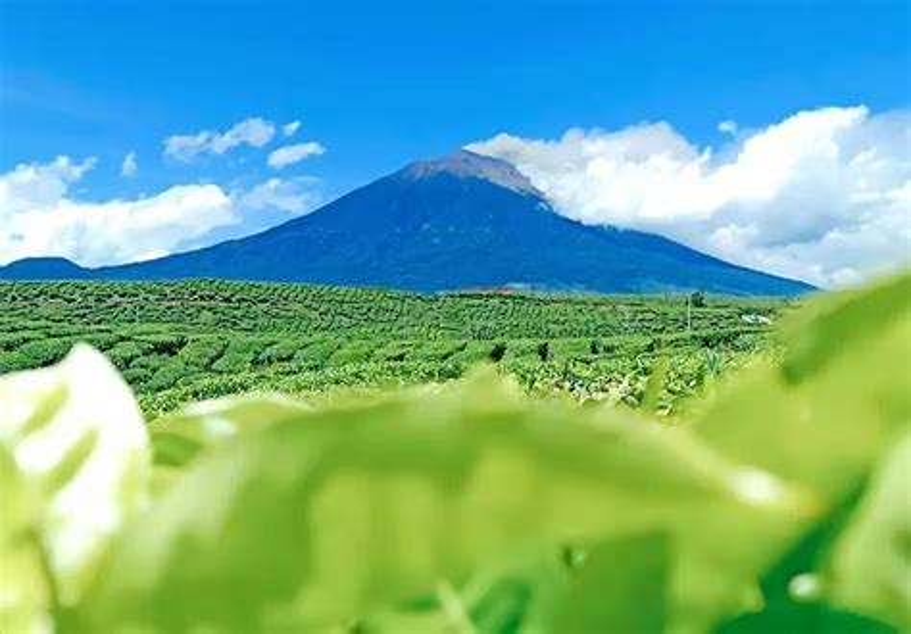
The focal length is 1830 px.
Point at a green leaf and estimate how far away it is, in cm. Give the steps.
Location: (216, 425)
Edges: (152, 444), (306, 406)
Size in the image = √((306 - 152)² + (444 - 406)²) = 159 px
Real size ≈ 3.2 cm
Distance from the camera = focal length × real size / size in the image = 1830 × 3.2 / 159 = 36.8 cm
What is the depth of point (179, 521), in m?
0.269
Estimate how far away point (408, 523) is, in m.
0.264
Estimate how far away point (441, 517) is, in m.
0.263
